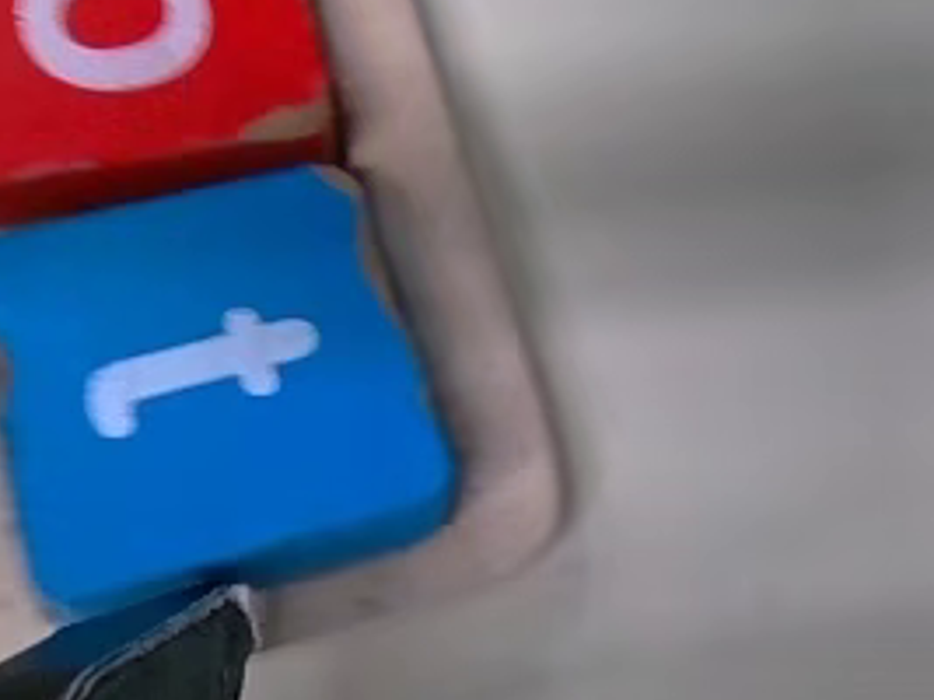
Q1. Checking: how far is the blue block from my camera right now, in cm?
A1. 10.7

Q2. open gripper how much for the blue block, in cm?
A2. 3.1

